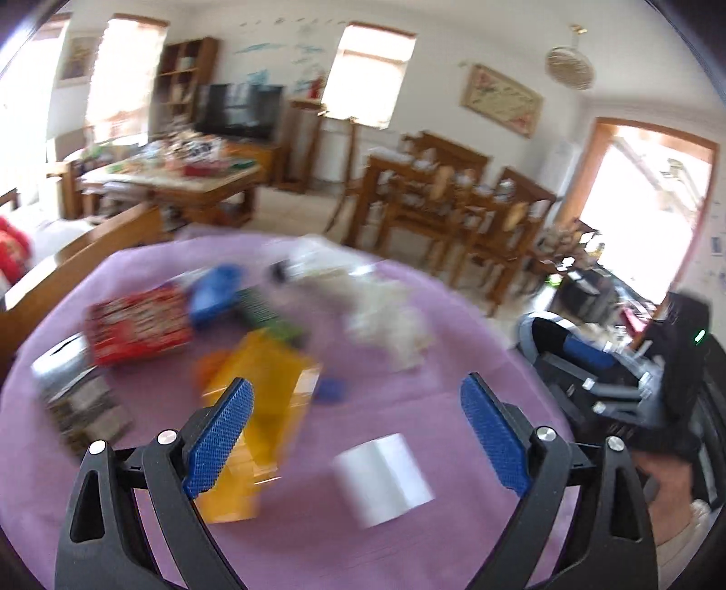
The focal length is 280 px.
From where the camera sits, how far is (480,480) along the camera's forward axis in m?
0.185

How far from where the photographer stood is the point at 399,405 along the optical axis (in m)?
0.237

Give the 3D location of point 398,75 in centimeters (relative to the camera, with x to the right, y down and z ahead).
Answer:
(51.1, -287.5, 264.6)

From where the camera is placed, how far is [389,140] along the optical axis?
3.142 meters

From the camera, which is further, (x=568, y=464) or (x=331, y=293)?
(x=331, y=293)

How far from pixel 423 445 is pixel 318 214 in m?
2.703

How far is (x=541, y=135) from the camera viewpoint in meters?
2.709

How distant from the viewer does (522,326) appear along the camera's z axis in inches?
14.99

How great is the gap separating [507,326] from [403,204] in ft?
4.102

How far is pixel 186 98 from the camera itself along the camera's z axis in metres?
2.542

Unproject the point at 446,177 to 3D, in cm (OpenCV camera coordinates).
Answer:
(52.6, -74.8, 149.3)

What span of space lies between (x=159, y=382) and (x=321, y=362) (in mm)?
150

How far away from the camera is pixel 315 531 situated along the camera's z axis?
5.26 inches

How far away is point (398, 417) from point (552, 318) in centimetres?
40.2

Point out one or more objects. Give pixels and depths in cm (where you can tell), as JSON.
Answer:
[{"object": "red packet", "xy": [136, 327], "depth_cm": 17.4}, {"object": "orange packet", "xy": [268, 400], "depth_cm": 17.4}, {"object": "silver-grey box", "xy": [73, 386]}, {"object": "purple cloth", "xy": [409, 400], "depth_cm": 24.5}, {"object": "white roll", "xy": [384, 481]}]

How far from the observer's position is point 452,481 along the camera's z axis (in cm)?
18.3

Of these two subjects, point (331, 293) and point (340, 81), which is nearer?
point (331, 293)

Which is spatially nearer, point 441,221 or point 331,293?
point 331,293
